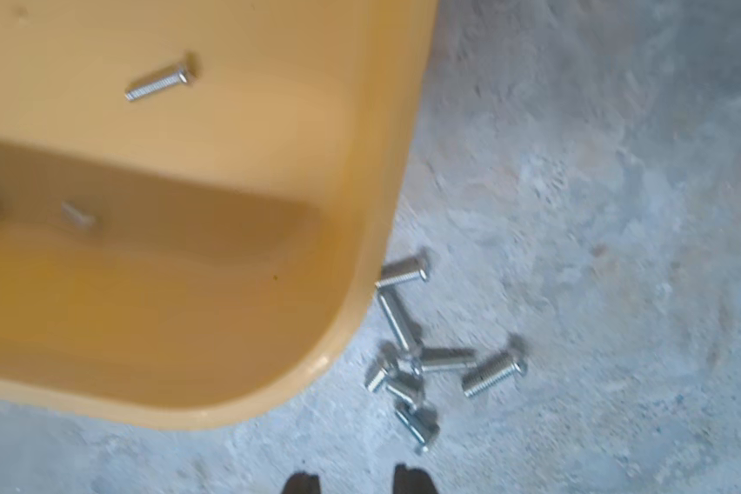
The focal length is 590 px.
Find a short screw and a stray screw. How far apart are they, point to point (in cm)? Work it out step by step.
Short screw: pixel (418, 423), depth ≈ 21.0 cm
Stray screw: pixel (175, 76), depth ≈ 19.1 cm
Difference across the image ≈ 14.0 cm
Depth difference = 21.0 − 19.1 = 1.9 cm
Total distance = √(difference across the image² + depth difference²) = √(14.0² + 1.9²) = 14.1 cm
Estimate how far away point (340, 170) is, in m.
0.20
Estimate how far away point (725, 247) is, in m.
0.20
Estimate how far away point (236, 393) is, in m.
0.14
